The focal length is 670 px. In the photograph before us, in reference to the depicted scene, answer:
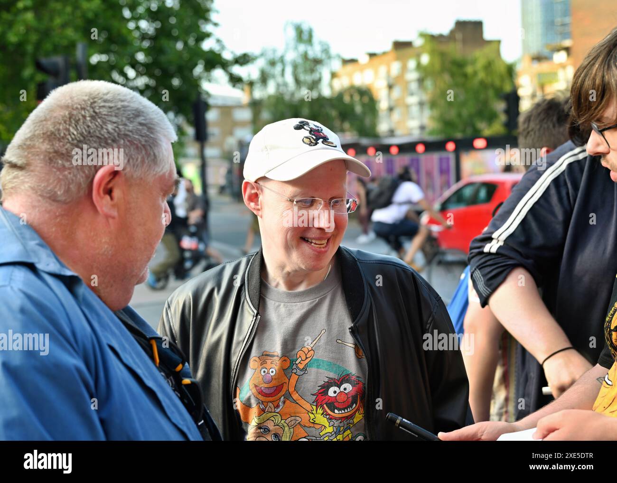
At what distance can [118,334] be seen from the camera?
1333mm

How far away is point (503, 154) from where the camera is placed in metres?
16.7

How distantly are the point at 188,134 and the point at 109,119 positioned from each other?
998 inches

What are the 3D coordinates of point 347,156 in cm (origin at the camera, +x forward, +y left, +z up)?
(211, -12, 27)

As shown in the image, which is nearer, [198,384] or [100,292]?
[100,292]

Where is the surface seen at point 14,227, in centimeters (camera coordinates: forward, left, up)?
(127, 56, 3)

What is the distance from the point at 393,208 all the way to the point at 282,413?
1006 centimetres

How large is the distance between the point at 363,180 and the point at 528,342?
53.7 feet

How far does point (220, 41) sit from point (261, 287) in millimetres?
22219

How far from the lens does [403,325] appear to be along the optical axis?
2133mm

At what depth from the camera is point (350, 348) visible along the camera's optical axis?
2.07m

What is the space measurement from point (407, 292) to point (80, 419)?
126cm

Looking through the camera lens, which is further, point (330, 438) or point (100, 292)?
point (330, 438)

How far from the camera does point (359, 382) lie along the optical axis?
2.03 metres

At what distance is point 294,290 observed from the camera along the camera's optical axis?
219 cm

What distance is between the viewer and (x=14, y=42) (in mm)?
17453

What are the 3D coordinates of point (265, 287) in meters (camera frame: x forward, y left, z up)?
(2.21, 0.14, -0.15)

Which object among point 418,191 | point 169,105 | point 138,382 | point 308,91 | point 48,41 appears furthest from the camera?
point 169,105

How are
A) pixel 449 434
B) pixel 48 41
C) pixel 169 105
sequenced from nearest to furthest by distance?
pixel 449 434 → pixel 48 41 → pixel 169 105

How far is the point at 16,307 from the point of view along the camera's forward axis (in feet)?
3.76

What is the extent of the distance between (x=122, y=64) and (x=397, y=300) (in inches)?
733

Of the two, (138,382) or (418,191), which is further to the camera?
(418,191)

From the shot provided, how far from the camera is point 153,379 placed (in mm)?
1380
